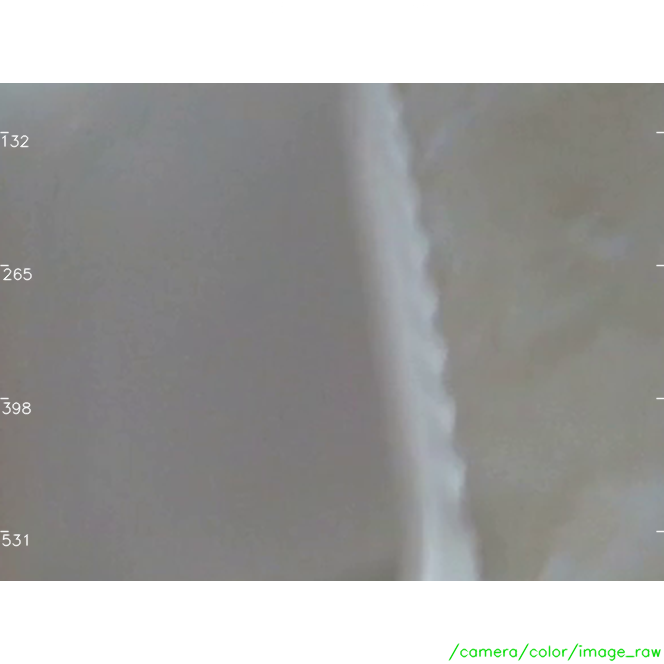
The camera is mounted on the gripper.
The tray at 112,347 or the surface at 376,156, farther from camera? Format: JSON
{"answer": "tray at 112,347"}
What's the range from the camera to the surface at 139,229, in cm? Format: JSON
{"answer_cm": 29.7}
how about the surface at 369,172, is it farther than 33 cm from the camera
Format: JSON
{"answer": false}
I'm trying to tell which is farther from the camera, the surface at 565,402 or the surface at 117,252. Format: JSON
{"answer": "surface at 117,252"}
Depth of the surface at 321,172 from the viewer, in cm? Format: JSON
{"answer_cm": 27.1}
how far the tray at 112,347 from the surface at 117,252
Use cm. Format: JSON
{"answer_cm": 3.4}
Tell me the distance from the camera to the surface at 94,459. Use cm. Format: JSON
{"answer_cm": 27.1}
